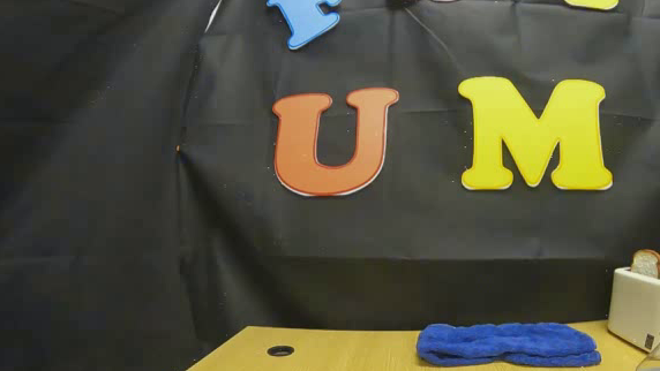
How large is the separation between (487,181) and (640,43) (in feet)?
2.085

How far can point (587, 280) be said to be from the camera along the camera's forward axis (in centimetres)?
60.9

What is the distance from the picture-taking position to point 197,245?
89.9cm

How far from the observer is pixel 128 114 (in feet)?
2.752

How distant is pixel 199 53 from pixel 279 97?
0.360 metres

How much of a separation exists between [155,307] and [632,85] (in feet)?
4.290

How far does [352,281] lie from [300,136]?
41.0cm

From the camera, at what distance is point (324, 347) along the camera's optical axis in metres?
0.655

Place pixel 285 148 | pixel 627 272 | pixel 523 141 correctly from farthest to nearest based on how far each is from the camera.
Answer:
pixel 285 148, pixel 523 141, pixel 627 272

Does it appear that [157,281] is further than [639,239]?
Yes

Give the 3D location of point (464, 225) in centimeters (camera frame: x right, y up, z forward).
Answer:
(27.7, -9.0, 72.2)

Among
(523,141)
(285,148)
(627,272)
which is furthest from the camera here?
(285,148)

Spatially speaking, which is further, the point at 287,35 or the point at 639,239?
the point at 287,35

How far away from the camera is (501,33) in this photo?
0.789 m

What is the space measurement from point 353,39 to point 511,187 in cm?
59.8

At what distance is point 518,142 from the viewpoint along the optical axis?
72.1cm

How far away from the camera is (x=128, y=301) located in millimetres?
749

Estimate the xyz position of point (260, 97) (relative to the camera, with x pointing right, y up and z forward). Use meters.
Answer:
(-0.194, 0.270, 0.959)

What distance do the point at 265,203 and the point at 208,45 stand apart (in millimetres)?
624

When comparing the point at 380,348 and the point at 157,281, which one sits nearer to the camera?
the point at 380,348

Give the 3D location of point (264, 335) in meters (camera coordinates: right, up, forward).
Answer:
(-0.157, -0.360, 0.738)

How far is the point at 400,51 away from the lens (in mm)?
876

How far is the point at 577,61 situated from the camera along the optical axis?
70.7 centimetres
